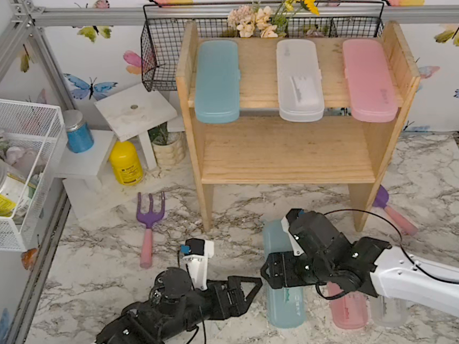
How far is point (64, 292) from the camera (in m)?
0.923
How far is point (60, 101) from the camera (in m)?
1.125
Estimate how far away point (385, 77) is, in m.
0.713
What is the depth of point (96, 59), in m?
1.061
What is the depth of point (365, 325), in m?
0.870
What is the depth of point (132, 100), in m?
1.003
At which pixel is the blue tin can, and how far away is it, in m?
(80, 137), 0.951 m
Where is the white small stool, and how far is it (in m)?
(133, 111), 0.970 m
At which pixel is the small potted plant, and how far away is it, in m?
(168, 146), 1.087 m
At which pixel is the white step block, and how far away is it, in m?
(91, 193), 1.080 m
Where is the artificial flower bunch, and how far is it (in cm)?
(256, 20), 82.5 cm
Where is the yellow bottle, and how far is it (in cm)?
(127, 166), 103.7 cm
